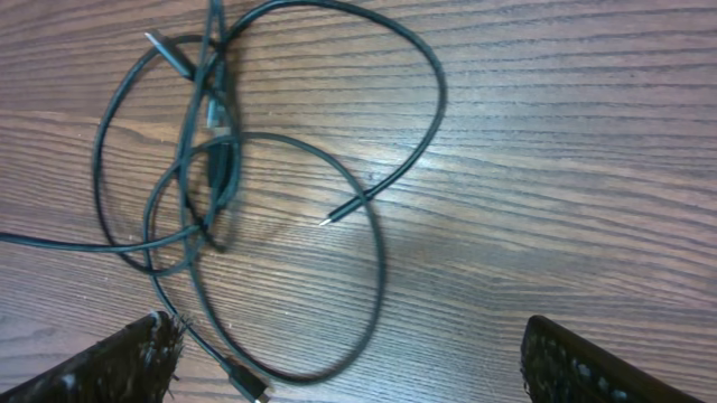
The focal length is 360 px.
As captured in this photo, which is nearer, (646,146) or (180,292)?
(646,146)

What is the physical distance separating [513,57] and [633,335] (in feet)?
0.559

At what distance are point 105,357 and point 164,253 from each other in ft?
0.685

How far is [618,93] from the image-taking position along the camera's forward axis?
0.199 m

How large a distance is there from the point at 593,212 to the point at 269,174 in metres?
0.196

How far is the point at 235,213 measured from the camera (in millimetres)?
246

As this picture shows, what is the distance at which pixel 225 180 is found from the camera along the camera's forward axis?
247 millimetres

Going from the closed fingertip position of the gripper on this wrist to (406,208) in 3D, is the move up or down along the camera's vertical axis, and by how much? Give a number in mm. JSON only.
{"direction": "up", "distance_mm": 29}

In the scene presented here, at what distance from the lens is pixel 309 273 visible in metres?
0.236

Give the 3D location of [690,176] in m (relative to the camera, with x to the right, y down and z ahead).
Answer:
(0.180, -0.013, 0.193)

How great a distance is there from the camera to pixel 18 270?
28.4 centimetres

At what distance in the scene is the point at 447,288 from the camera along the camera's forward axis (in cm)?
21.9

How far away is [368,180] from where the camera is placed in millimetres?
228

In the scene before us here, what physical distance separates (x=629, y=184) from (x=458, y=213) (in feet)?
0.305

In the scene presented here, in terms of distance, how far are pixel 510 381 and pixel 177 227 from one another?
23.8cm

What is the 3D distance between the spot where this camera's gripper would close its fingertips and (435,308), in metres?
0.139

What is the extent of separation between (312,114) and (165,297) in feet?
0.545

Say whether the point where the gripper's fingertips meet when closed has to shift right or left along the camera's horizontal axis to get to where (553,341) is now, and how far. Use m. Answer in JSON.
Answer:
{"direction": "right", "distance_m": 0.047}

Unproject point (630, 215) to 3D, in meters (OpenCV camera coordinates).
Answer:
(0.152, 0.009, 0.199)

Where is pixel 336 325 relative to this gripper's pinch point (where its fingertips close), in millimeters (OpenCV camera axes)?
(-12, 46, 139)

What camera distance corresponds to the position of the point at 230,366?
24.9 centimetres

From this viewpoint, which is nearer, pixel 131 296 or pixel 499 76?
pixel 499 76

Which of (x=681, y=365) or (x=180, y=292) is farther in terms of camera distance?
(x=180, y=292)

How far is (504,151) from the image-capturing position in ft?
0.694

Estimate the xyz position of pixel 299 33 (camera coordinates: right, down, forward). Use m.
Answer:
(-0.036, -0.108, 0.235)
